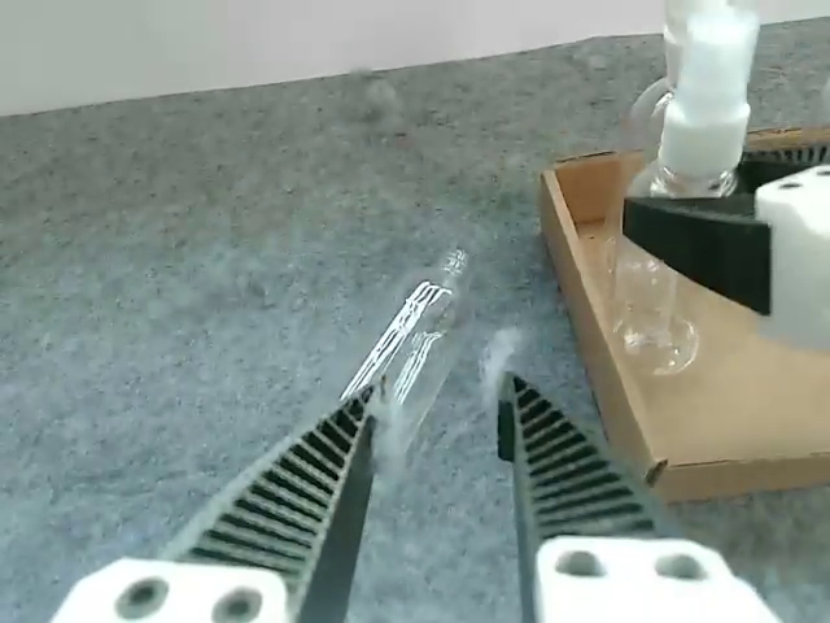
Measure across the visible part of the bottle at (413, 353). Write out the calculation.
Physical size ≈ 4.1 cm
Edges: (375, 333), (449, 371)
Size in the image = √((449 − 375)² + (371 − 333)²) = 83 px
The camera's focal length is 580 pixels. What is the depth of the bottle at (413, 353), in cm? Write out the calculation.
Distance = focal length × physical size / size in the image = 580 × 4.1 / 83 = 28.7 cm
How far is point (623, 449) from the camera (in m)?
0.22
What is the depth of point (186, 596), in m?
0.07
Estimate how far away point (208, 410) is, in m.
0.27
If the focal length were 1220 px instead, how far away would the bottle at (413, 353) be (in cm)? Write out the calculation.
Distance = focal length × physical size / size in the image = 1220 × 4.1 / 83 = 60.3 cm
